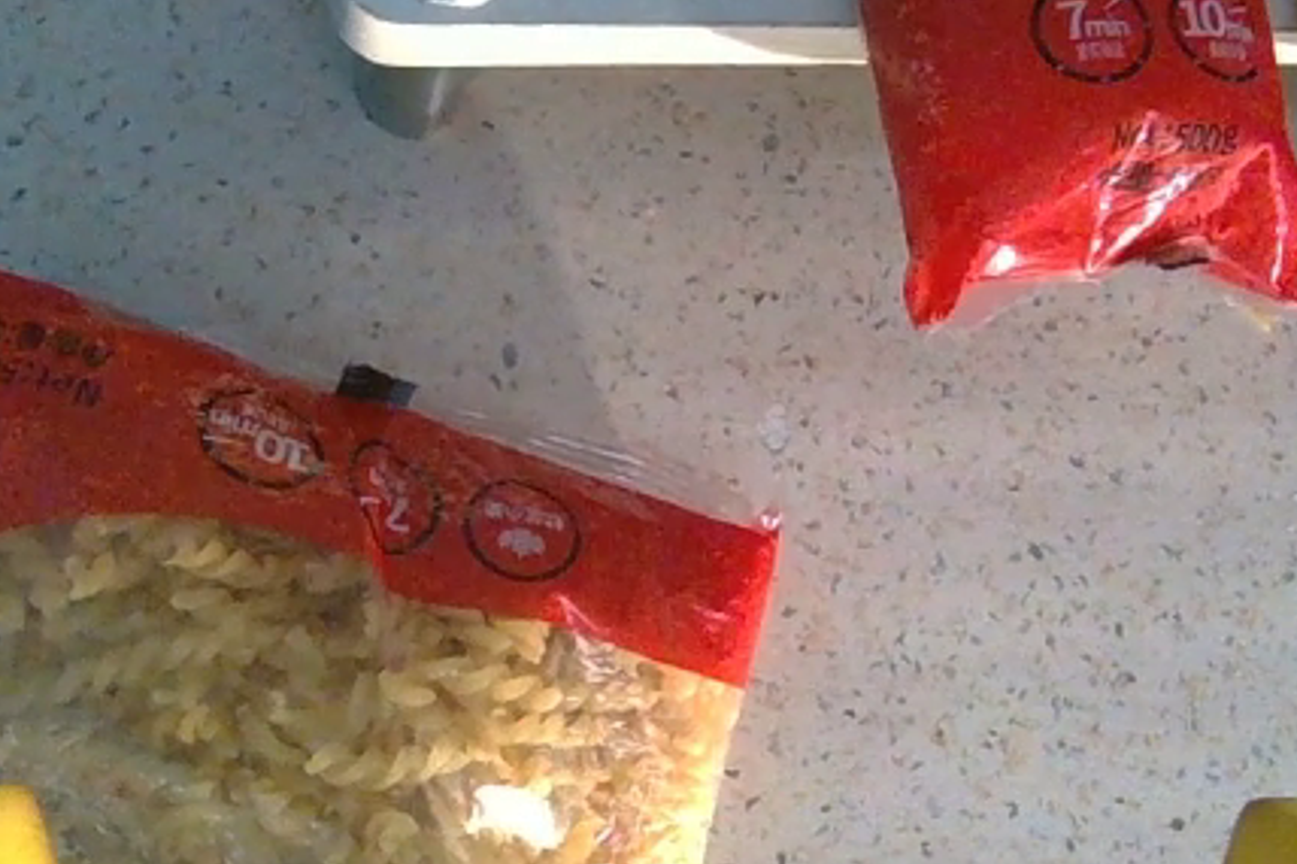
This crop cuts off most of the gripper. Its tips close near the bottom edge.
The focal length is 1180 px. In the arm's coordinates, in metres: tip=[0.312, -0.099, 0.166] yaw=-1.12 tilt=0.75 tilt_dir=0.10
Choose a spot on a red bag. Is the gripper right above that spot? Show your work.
Red bag: pixel (286, 732)
Spot straight below the gripper: (433, 768)
Gap right in the image: about -0.024 m
Gap up in the image: about 0.006 m
Image right, in the arm's axes = (cos(yaw), sin(yaw)) = (cos(-1.12), sin(-1.12)) = (0.436, -0.900)
Image up, in the arm's axes = (-sin(yaw), cos(yaw)) = (0.900, 0.436)
Move = gap right * image right + gap up * image up = -0.024 * (0.436, -0.900) + 0.006 * (0.900, 0.436) = (-0.005, 0.024) m
Target = tip + move = (0.312, -0.099) + (-0.005, 0.024) = (0.307, -0.075) m
Distance to move = sqrt((-0.005)^2 + 0.024^2) = 0.025 m
Lined up (within 0.02 m)? 0.025 >= 0.02, so no
